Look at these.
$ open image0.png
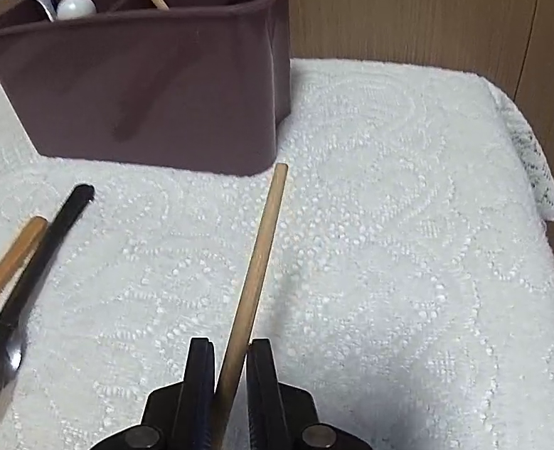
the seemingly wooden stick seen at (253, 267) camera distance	16 cm
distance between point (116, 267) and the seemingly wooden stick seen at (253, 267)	9 cm
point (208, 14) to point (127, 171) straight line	12 cm
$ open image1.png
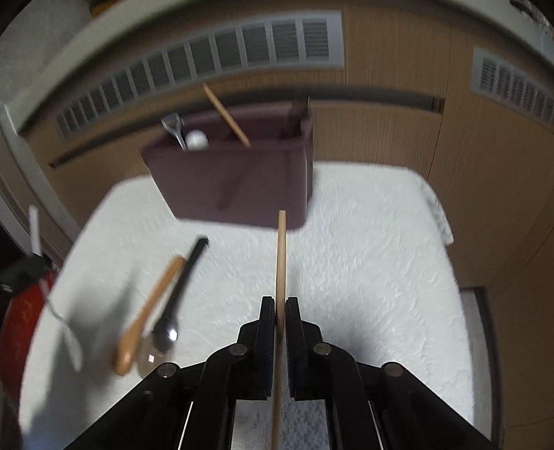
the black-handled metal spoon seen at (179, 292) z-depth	21 cm
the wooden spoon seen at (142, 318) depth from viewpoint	19 cm
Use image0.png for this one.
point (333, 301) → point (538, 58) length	29 cm
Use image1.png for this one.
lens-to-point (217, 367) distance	6 cm
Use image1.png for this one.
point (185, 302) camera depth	20 cm
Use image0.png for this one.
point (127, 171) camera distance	26 cm
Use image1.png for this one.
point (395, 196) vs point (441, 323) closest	point (441, 323)
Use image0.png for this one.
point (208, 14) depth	17 cm
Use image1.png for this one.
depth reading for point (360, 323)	17 cm
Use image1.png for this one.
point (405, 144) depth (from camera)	30 cm
